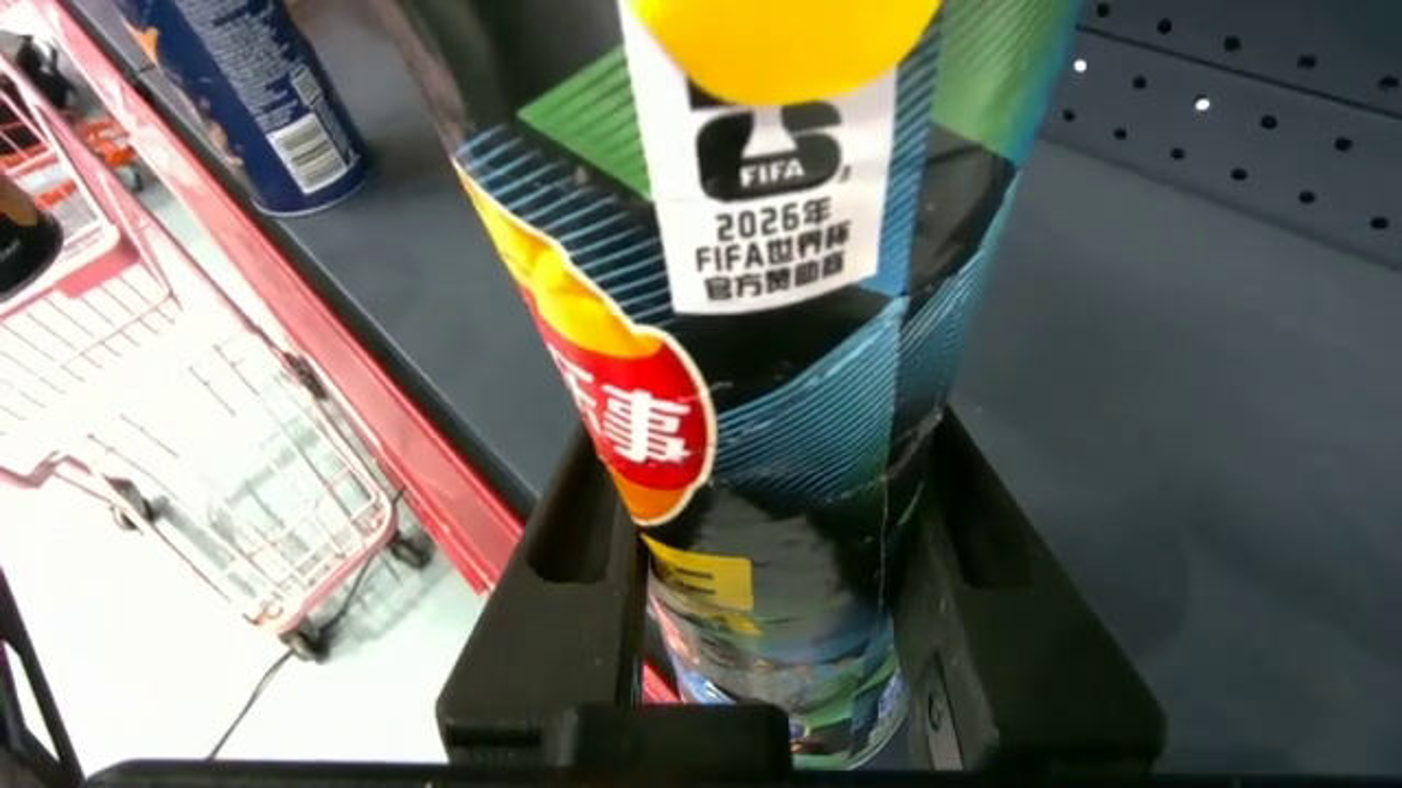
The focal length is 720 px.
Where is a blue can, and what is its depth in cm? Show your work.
Pixel: (231, 51)
Endpoints: (199, 122), (307, 43)
Apparent size = sqrt((307 - 199)^2 + (122 - 43)^2) = 134 px
Actual size ≈ 6.1 cm
Depth = focal length * actual size / apparent size = 720 * 6.1 / 134 = 32.8 cm
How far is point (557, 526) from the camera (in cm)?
9.1
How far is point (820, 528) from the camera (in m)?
0.081
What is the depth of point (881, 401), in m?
0.068
